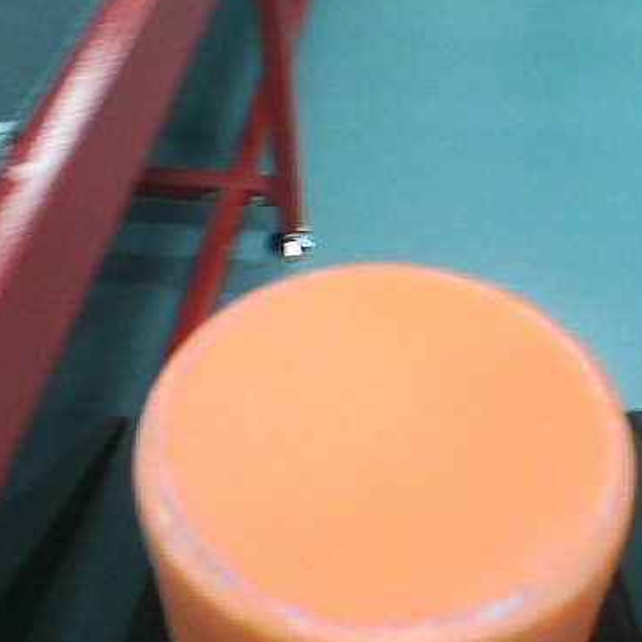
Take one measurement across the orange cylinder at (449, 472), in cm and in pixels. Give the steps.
Real span ≈ 5.0 cm
Edge pixels: (133, 472), (635, 472)
Apparent span = 635 − 133 = 502 px
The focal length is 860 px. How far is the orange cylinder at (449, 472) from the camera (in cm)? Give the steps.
Distance = focal length × real span / apparent span = 860 × 5.0 / 502 = 8.6 cm
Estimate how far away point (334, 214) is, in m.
1.538
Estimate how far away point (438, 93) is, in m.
1.815
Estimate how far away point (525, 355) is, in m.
0.096
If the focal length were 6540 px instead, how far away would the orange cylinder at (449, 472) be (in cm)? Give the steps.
Distance = focal length × real span / apparent span = 6540 × 5.0 / 502 = 65.1 cm
